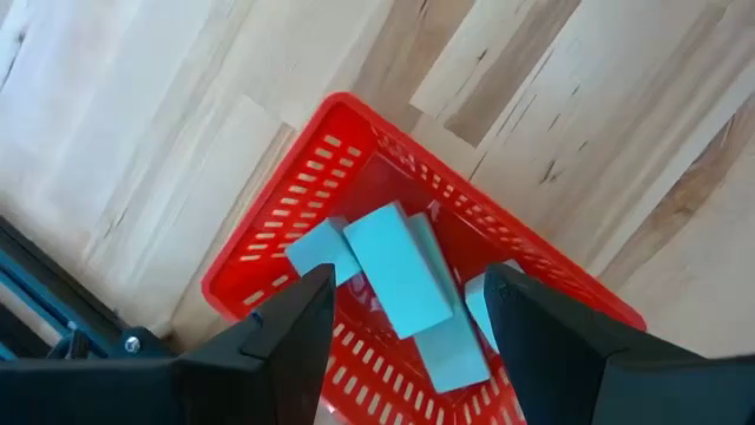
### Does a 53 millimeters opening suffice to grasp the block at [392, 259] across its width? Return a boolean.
true

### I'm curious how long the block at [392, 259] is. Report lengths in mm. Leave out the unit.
60

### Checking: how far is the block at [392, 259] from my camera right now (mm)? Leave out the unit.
179

